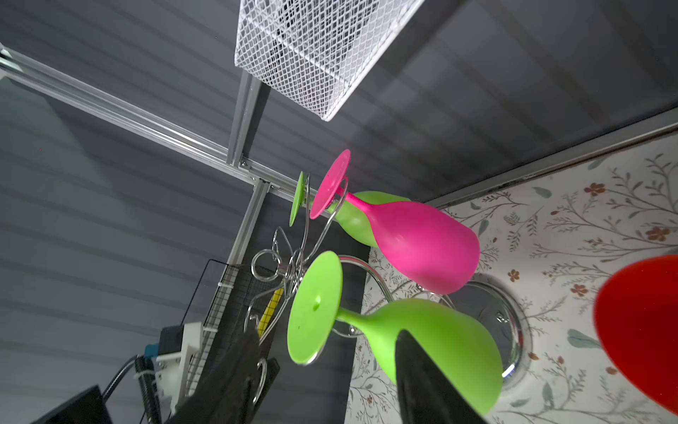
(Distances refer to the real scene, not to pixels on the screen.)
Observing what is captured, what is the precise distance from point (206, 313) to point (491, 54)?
0.676m

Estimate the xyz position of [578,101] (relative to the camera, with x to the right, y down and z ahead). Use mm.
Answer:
(332, -129, 313)

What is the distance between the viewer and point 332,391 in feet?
2.060

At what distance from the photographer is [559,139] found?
0.369 meters

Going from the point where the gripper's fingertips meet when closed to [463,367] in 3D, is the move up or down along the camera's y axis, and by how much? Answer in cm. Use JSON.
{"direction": "down", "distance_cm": 4.9}

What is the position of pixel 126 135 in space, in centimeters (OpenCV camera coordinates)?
(-47.9, -16.0, 56.9)

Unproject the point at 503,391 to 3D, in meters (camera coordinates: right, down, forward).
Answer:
(0.242, 0.236, 0.324)

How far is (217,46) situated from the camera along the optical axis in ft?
1.210

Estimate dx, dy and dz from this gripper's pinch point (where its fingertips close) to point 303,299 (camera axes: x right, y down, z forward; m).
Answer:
(-0.019, 0.024, 0.107)

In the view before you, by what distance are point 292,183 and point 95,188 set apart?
0.440 meters

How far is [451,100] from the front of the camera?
1.161 feet

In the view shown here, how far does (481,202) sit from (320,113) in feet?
1.213

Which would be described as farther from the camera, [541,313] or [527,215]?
[527,215]

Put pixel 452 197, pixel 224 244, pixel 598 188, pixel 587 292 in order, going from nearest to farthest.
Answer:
pixel 587 292 < pixel 598 188 < pixel 452 197 < pixel 224 244

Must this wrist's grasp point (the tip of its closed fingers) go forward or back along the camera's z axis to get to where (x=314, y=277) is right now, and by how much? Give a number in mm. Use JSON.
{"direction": "forward", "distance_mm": 109}

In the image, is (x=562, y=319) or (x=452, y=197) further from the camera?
(x=452, y=197)

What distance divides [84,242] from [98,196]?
93 mm

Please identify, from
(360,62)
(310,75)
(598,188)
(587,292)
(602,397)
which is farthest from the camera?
(598,188)

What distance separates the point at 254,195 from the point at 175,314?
31.1 centimetres

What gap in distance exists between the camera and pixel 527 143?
0.390 meters

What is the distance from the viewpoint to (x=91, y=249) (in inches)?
19.25

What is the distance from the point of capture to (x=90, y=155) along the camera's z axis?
52.9 cm

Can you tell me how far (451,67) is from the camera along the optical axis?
31.2 centimetres

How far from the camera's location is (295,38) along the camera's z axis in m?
0.191

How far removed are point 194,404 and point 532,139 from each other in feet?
1.663

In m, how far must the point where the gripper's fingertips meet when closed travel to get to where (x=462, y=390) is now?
0.121

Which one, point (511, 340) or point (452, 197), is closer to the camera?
point (511, 340)
